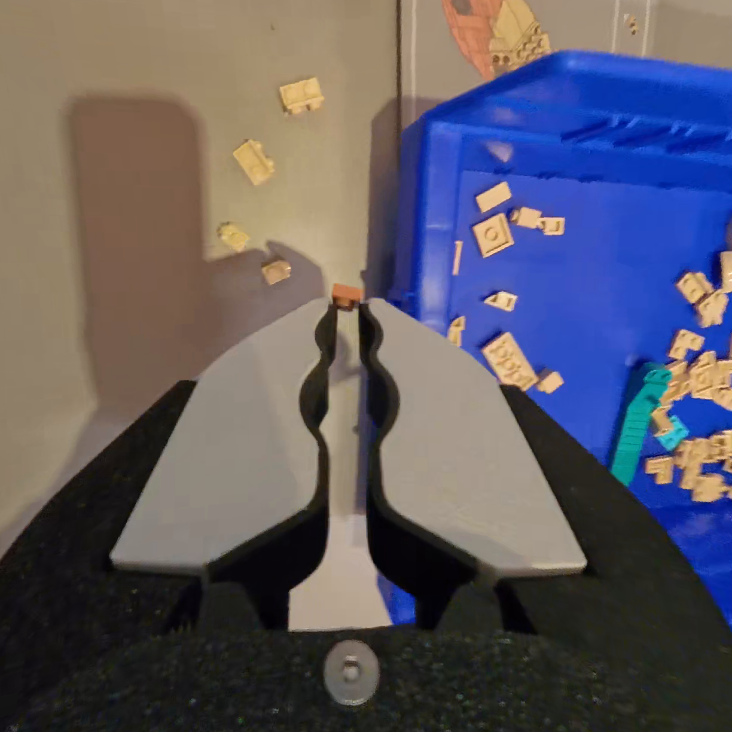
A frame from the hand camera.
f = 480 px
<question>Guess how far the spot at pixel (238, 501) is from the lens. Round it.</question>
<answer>7 cm</answer>
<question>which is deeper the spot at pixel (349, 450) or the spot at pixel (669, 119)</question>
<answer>the spot at pixel (349, 450)</answer>
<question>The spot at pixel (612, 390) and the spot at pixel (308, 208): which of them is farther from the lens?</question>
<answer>the spot at pixel (612, 390)</answer>
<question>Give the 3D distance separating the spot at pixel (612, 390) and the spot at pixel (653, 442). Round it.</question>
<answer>5 cm</answer>
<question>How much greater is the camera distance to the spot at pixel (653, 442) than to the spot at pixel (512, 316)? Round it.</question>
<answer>4 cm</answer>
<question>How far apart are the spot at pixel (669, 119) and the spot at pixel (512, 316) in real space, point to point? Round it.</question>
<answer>11 cm</answer>
